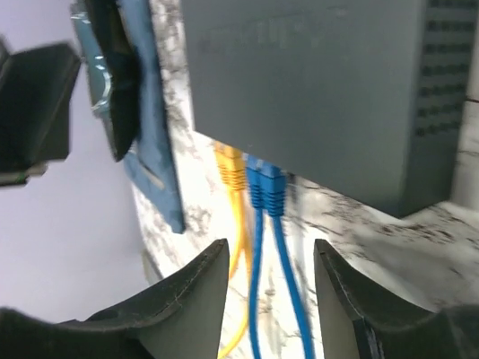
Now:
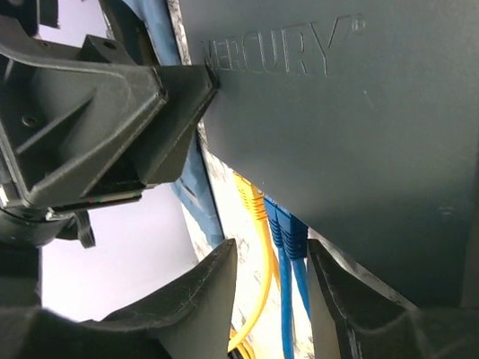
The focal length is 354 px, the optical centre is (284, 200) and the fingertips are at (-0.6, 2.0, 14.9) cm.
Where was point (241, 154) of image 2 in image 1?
[231, 120]
